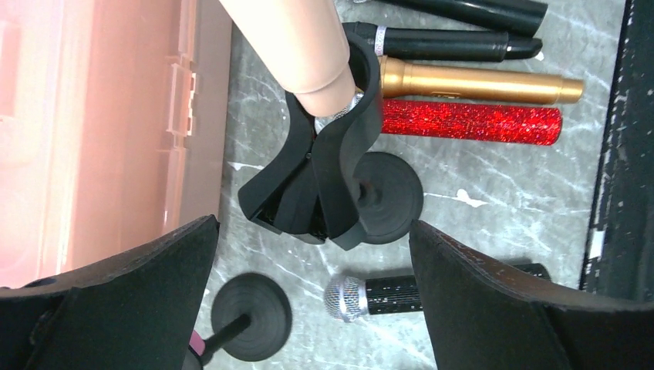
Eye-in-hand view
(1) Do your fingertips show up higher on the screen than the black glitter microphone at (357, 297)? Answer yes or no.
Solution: Yes.
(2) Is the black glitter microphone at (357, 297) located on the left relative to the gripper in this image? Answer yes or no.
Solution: no
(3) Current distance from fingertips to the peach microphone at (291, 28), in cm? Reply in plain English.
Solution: The separation between the fingertips and the peach microphone at (291, 28) measures 8cm.
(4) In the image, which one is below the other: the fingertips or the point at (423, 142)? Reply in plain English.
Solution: In the image, the fingertips are below the point at (423, 142).
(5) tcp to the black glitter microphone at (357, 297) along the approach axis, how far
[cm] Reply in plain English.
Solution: Counting only the direction the gripper points, the black glitter microphone at (357, 297) is ahead of the jaw tips by 5cm.
